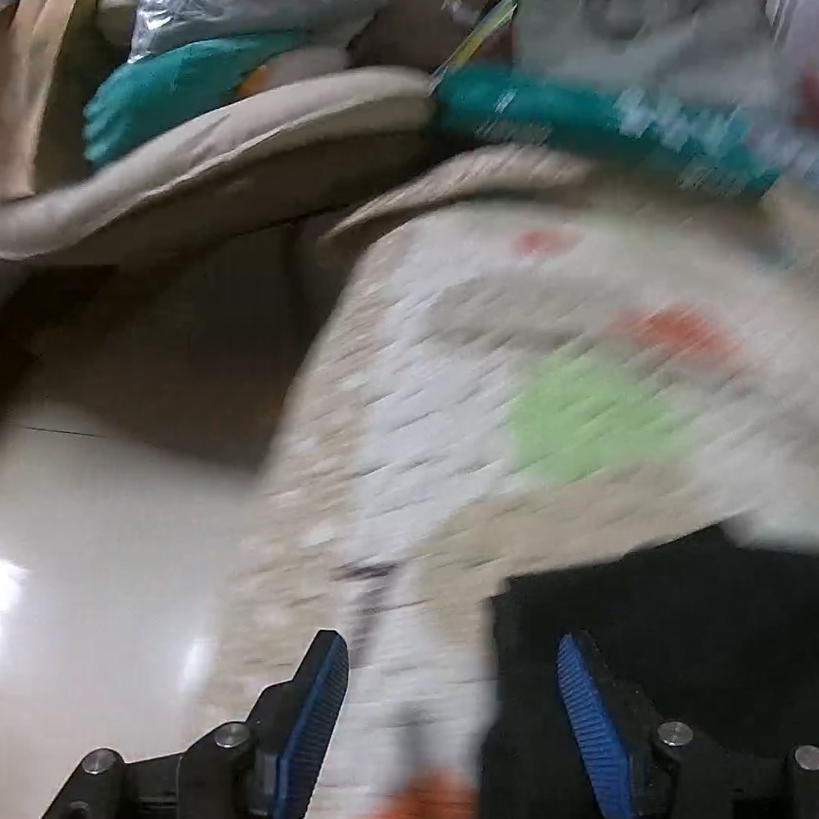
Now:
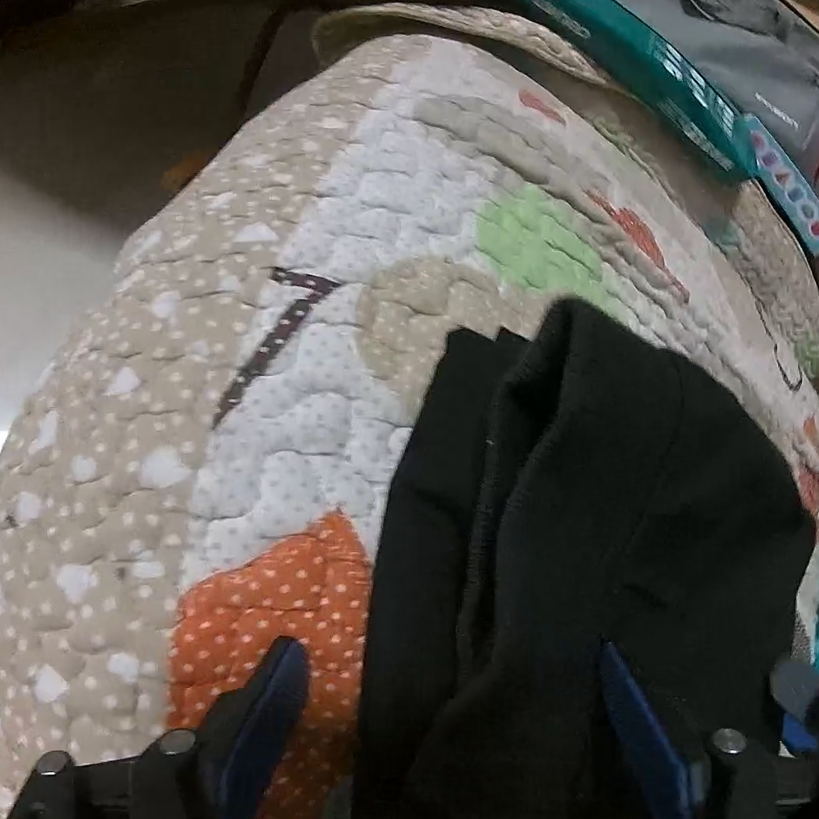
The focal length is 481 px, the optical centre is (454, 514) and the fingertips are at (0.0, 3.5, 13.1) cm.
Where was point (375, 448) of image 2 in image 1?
[457, 706]
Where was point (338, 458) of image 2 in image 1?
[428, 724]
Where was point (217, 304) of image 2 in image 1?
[309, 610]
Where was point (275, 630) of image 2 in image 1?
out of view
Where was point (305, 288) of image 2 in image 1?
[376, 578]
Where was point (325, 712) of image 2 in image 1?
out of view
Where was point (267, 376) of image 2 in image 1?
[362, 667]
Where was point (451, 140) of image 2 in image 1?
[464, 346]
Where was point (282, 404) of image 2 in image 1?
[378, 689]
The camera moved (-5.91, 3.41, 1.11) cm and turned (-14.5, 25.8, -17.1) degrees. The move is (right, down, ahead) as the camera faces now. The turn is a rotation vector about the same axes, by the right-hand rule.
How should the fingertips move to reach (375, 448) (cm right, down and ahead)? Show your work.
In image 1: (457, 706)
Lens distortion: small
Without the rotation = (457, 706) rotated by (14.5, -25.8, 17.1) degrees = (190, 548)
Parallax in x = 190 - 375 = -185 px
Pixels from centre = 190 - 454 = -264 px
Depth = (focal length · move right - pixels from centre · move ahead) / parallax = (481 · (-5.91) - (-264) · 1.11) / (-185) = (-2842.71 - (-293.04)) / (-185) = -2549.67 / (-185) = 13.8 cm
Right of the camera = (x - centre x) · depth / focal length = (375 - 454) · 13.8 / 481 = -2.3 cm
Down from the camera = (y - centre y) · depth / focal length = (448 - 514) · 13.8 / 481 = -1.9 cm
From the fingertips = (right, down, depth) - fingertips = (-2.3, -1.9, 13.8) - (0.0, 3.5, 13.1) = (-2.3, -5.4, 0.7) cm
Between the fingers? no
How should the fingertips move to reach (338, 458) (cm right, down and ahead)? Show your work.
In image 1: (428, 724)
Lens distortion: small
Without the rotation = (428, 724) rotated by (14.5, -25.8, 17.1) degrees = (151, 560)
Parallax in x = 151 - 338 = -187 px
Pixels from centre = 151 - 454 = -303 px
Depth = (focal length · move right - pixels from centre · move ahead) / parallax = (481 · (-5.91) - (-303) · 1.11) / (-187) = (-2842.71 - (-336.33)) / (-187) = -2506.38 / (-187) = 13.4 cm
Right of the camera = (x - centre x) · depth / focal length = (338 - 454) · 13.4 / 481 = -3.2 cm
Down from the camera = (y - centre y) · depth / focal length = (458 - 514) · 13.4 / 481 = -1.6 cm
From the fingertips = (right, down, depth) - fingertips = (-3.2, -1.6, 13.4) - (0.0, 3.5, 13.1) = (-3.2, -5.1, 0.3) cm
Between the fingers? no
